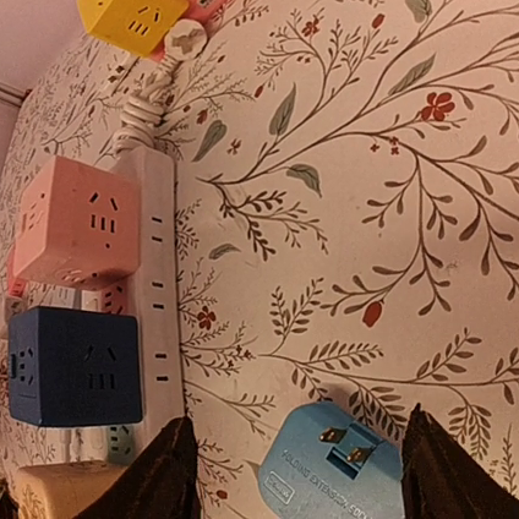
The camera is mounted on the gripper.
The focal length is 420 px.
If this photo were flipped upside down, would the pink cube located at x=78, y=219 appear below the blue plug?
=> Yes
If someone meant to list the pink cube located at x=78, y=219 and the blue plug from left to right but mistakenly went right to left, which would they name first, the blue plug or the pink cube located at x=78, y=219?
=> The blue plug
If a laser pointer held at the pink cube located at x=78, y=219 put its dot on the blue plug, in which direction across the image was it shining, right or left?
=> Right
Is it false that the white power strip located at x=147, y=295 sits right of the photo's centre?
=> Yes
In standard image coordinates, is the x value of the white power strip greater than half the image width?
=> No
